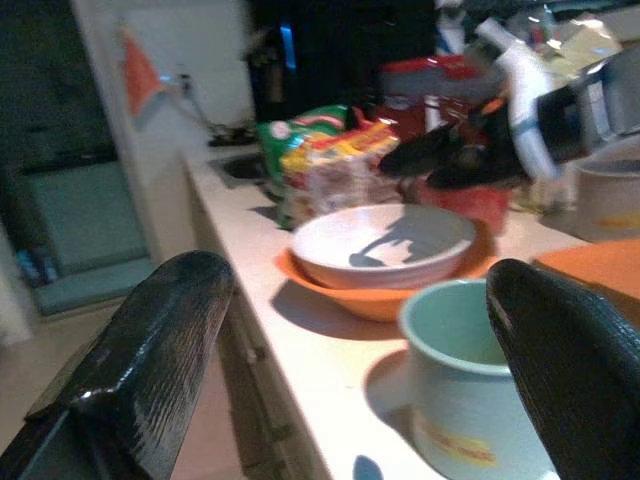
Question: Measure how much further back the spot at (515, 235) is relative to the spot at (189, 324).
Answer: 42.2 cm

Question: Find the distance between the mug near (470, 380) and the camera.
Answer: 18.4 cm

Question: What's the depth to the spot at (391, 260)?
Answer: 42.0 cm

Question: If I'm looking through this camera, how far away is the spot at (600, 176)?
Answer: 42.5 cm

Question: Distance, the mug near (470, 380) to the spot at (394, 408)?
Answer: 9.6 cm

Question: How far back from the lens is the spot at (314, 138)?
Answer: 56.7 cm

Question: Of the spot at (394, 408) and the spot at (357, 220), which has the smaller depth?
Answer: the spot at (394, 408)

